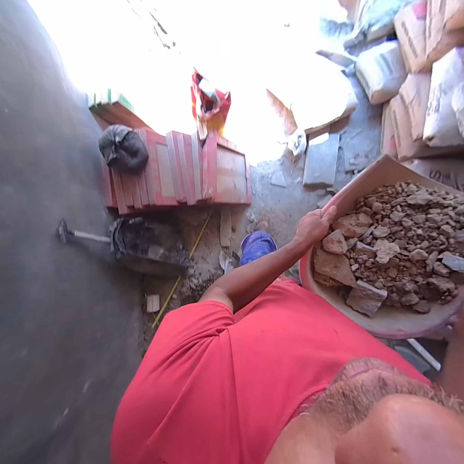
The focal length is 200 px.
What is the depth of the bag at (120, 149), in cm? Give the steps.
Endpoints: (99, 149), (147, 149)
Physical size ≈ 24.5 cm
Size in pixels = 147 - 99 = 48 px
Depth = focal length * physical size / size in pixels = 200 * 24.5 / 48 = 102.1 cm
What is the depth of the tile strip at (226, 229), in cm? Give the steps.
Endpoints: (226, 206), (225, 247)
Physical size ≈ 30.9 cm
Size in pixels = sqrt((226 - 225)^2 + (247 - 206)^2) = 41 px
Depth = focal length * physical size / size in pixels = 200 * 30.9 / 41 = 150.7 cm
